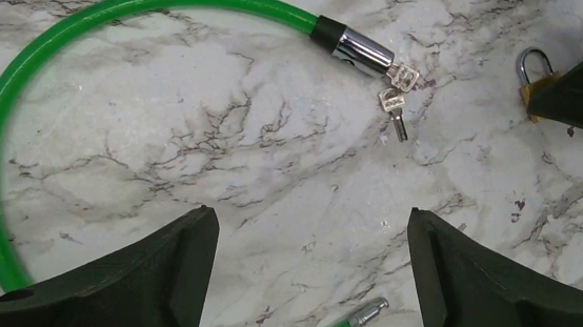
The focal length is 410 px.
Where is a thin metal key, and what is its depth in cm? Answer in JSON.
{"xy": [391, 99], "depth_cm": 30.3}
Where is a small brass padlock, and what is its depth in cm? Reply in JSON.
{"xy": [529, 88], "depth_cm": 32.1}
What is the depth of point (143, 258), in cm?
9.5
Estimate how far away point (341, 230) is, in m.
0.30
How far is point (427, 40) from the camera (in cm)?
31.2
